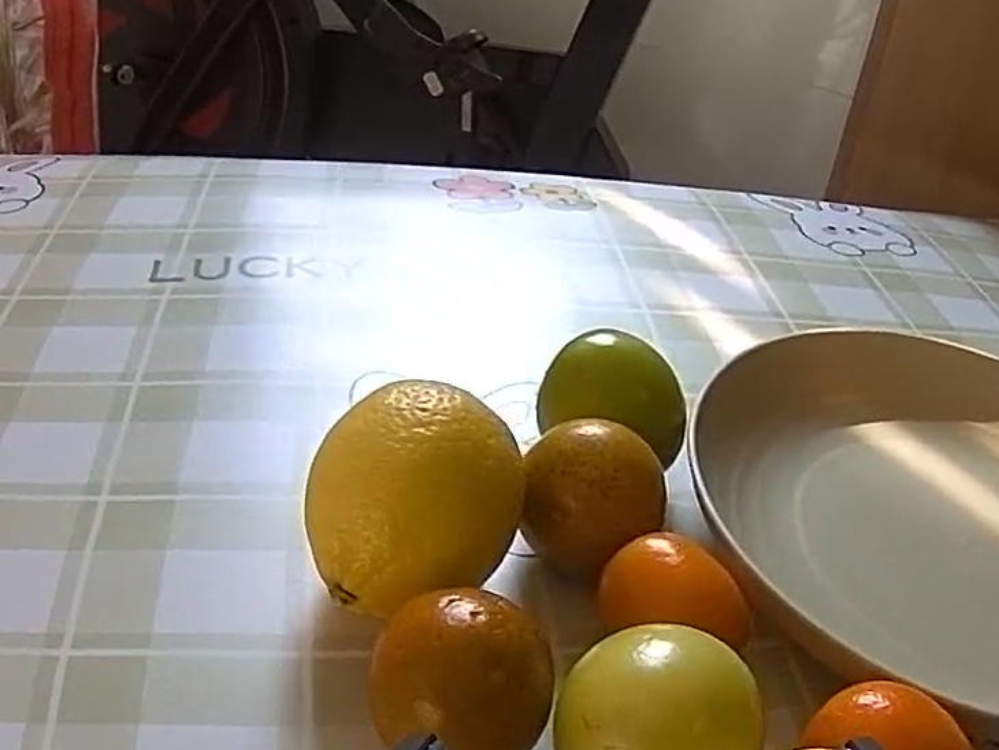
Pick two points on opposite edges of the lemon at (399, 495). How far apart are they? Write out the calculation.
Real span ≈ 5.5 cm
Endpoints: (305, 528), (519, 455)
Apparent span = √((519 − 305)² + (528 − 455)²) = 226 px
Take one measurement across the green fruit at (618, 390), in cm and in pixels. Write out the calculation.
Real span ≈ 4.3 cm
Endpoints: (547, 370), (685, 410)
Apparent span = √((685 − 547)² + (410 − 370)²) = 144 px
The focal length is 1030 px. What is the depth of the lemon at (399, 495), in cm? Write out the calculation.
Distance = focal length × real span ÷ apparent span = 1030 × 5.5 ÷ 226 = 25.1 cm
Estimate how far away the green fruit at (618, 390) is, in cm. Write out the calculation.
Distance = focal length × real span ÷ apparent span = 1030 × 4.3 ÷ 144 = 30.8 cm
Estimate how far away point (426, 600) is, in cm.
21.6
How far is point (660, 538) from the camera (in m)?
0.255
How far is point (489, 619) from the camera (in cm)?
21.3
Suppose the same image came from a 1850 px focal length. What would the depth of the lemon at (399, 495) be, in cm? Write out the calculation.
Distance = focal length × real span ÷ apparent span = 1850 × 5.5 ÷ 226 = 45.0 cm
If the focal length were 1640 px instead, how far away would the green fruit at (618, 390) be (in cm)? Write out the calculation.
Distance = focal length × real span ÷ apparent span = 1640 × 4.3 ÷ 144 = 49.0 cm
